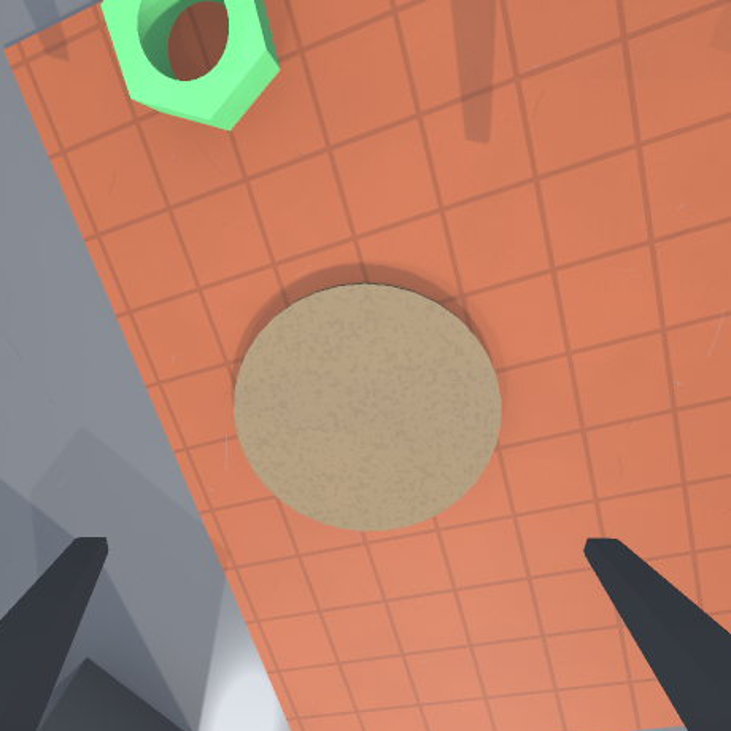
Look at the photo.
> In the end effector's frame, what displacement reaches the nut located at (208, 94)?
1 inch to the left / 4 inches up / 3 inches forward.
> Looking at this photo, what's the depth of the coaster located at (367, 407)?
7 inches.
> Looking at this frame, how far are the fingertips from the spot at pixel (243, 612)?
5 inches.
